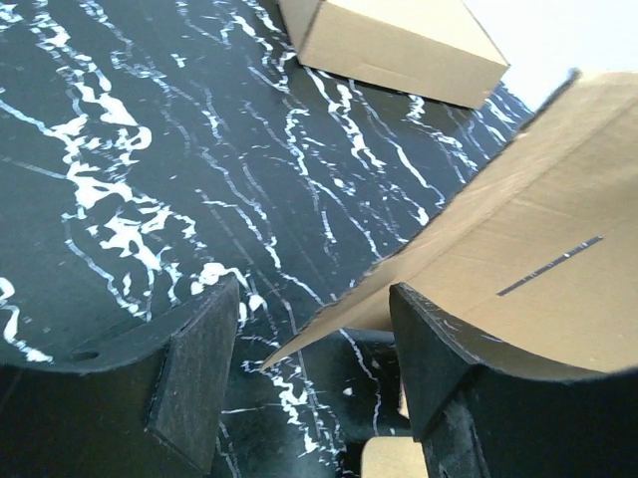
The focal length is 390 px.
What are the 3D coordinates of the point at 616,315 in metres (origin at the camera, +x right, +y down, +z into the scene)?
(0.160, 0.039, 0.207)

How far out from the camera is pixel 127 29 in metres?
0.306

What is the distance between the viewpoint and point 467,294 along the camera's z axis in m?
0.197

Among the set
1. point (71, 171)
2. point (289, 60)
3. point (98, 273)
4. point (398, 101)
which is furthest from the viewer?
point (398, 101)

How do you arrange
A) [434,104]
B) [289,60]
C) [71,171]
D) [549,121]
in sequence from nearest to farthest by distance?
1. [549,121]
2. [71,171]
3. [289,60]
4. [434,104]

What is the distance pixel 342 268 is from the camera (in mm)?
267

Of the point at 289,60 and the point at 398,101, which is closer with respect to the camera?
the point at 289,60

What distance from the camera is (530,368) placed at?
69 mm

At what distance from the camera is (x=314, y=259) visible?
0.858 ft

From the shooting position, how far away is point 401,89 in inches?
17.19

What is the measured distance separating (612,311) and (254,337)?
0.193m

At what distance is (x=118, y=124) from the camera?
0.253 meters

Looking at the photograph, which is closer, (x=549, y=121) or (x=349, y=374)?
(x=549, y=121)

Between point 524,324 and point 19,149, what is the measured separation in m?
0.305

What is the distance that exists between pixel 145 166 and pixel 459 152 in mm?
322

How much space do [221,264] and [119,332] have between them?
0.217 feet

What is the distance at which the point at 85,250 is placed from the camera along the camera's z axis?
20.1cm

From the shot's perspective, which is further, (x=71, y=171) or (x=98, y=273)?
(x=71, y=171)

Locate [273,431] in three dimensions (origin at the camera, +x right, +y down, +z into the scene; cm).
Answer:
(-2.3, 9.4, 19.3)

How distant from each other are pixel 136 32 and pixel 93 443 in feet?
1.119

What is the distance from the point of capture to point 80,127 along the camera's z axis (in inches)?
9.44

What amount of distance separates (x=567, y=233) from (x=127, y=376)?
0.546 feet

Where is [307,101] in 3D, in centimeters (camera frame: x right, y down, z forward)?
(-1.2, -13.0, 35.6)
